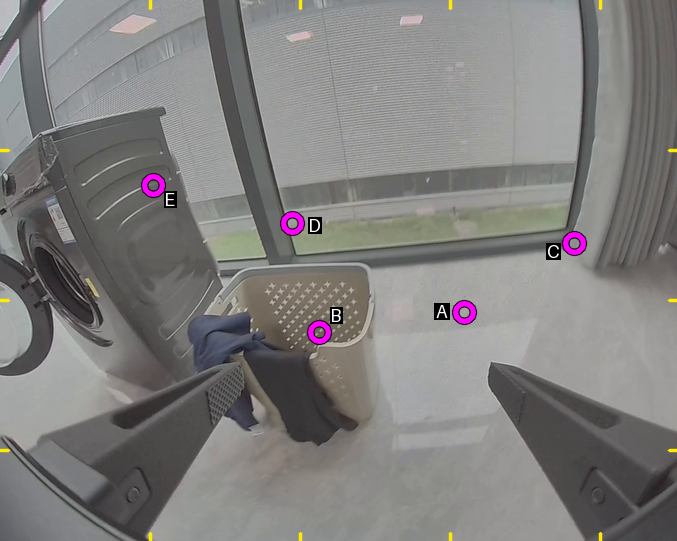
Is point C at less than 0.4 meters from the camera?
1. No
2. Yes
1

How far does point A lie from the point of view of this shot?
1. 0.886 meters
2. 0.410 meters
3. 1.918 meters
1

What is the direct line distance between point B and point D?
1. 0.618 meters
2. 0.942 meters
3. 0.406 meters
1

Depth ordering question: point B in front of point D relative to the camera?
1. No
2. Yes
2

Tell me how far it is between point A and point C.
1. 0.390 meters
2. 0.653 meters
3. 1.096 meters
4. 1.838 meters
2

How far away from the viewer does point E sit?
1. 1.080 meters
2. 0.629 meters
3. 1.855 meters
2

